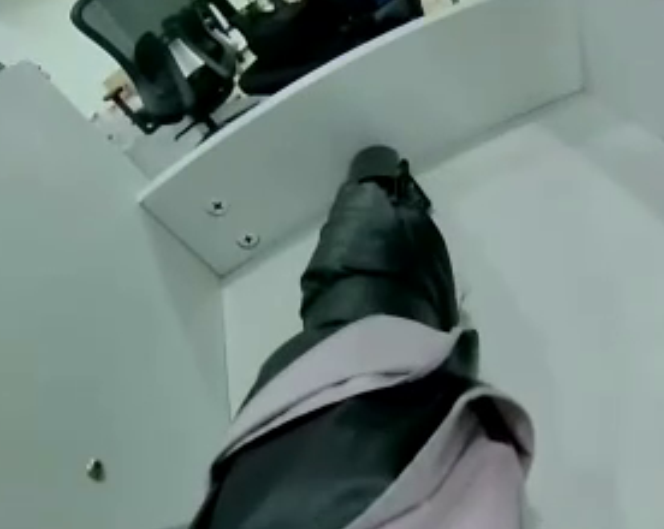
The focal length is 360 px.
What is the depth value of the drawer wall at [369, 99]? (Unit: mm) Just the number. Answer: 196
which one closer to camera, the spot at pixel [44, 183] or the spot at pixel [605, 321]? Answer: spot at pixel [605, 321]
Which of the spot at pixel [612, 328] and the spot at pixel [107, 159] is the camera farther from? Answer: spot at pixel [107, 159]
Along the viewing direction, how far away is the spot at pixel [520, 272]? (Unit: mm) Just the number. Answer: 153
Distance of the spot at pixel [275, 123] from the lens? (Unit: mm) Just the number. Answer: 196
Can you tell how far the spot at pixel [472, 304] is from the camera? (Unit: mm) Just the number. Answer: 154
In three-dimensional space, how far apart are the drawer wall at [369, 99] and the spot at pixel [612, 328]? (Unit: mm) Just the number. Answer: 162
